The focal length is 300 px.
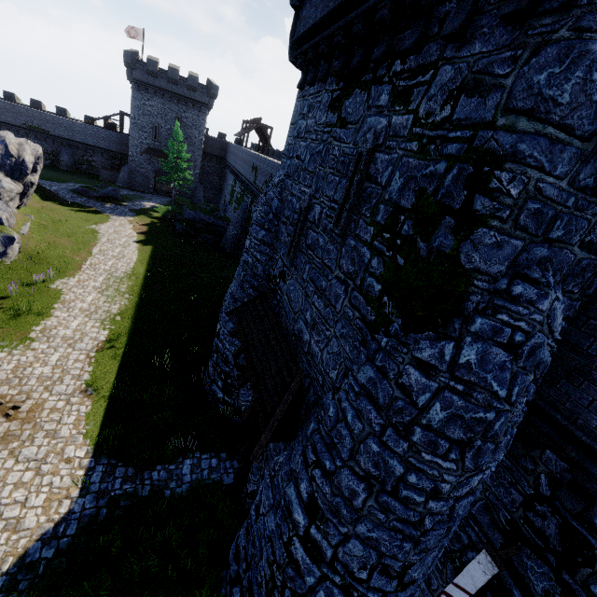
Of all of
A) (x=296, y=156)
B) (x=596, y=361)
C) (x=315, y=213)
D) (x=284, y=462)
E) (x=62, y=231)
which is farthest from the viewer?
(x=62, y=231)

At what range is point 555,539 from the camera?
17.2 feet

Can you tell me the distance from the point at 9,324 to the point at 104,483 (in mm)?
9826

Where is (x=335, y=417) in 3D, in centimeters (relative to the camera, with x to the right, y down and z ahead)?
(69, 223, 559)

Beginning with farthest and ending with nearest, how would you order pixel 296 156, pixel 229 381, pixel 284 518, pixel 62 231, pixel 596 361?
pixel 62 231 > pixel 229 381 > pixel 296 156 > pixel 284 518 > pixel 596 361

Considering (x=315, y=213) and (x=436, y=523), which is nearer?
(x=436, y=523)

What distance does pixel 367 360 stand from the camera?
17.5ft

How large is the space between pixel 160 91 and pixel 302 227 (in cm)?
4633

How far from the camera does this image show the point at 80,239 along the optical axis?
79.2 ft

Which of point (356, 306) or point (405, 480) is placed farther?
point (356, 306)

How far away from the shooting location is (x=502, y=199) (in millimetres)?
3512

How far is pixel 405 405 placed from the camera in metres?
4.35

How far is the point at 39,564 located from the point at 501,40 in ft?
45.6

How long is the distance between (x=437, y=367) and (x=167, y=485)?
1037cm

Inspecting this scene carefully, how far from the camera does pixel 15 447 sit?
9578mm

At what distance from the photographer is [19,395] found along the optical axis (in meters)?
11.1

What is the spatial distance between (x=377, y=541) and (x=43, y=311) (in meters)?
18.4

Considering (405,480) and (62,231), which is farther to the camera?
(62,231)

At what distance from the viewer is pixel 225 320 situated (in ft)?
42.8

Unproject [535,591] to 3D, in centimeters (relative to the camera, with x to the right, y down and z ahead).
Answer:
(430, 532, 541)

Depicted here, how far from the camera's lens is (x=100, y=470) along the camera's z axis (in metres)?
9.88

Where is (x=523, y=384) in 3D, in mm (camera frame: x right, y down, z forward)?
(2930, 1122, 3883)

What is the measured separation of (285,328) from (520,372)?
243 inches
